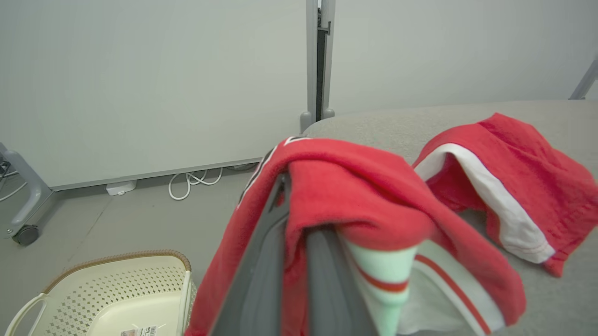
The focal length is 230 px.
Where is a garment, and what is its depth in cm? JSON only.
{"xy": [493, 169], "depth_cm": 20.0}
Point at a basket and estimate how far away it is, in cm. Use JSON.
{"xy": [123, 294], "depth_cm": 50.9}
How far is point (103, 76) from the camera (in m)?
0.60
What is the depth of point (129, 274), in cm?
48.9
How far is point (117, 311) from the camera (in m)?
0.51
